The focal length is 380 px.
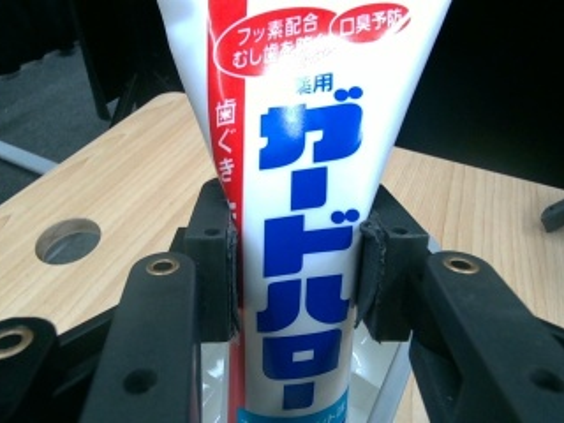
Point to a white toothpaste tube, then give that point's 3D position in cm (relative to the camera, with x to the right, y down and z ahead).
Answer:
(304, 177), at (0.5, -0.7, 8.3)

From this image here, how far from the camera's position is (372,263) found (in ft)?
0.281

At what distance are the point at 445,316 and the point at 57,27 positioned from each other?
2679 millimetres

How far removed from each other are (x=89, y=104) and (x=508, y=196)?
1.939m

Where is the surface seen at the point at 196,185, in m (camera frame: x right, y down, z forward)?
(-0.080, -0.024, 0.352)

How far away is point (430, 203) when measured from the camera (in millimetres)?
347

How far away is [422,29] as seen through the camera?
77mm

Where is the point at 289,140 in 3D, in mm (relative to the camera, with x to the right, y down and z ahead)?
(2, -15, 80)

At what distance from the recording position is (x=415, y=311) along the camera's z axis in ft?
0.267

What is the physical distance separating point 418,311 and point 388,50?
5.3 cm

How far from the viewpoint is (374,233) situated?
0.275 feet

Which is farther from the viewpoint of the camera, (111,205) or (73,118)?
(73,118)

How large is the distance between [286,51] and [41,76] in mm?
2467

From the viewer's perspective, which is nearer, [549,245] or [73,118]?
[549,245]

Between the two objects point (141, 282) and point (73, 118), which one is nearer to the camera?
point (141, 282)

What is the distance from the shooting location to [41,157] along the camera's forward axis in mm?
1443

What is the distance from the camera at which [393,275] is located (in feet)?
0.272

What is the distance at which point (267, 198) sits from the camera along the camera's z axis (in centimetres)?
8.4
